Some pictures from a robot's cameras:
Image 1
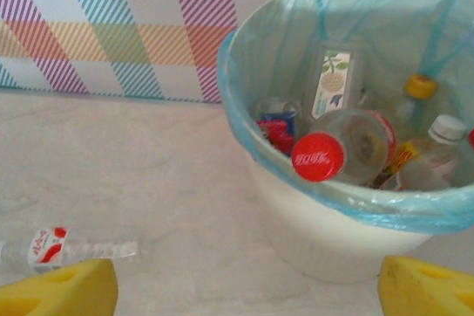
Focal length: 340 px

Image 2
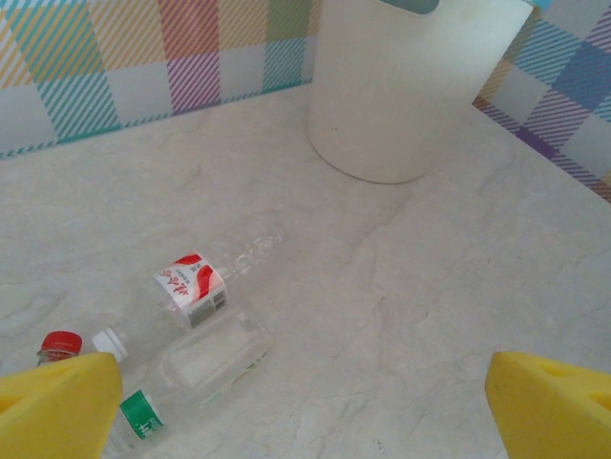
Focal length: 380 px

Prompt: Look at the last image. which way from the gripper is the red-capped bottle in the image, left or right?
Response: left

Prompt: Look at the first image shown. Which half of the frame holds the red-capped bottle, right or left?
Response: right

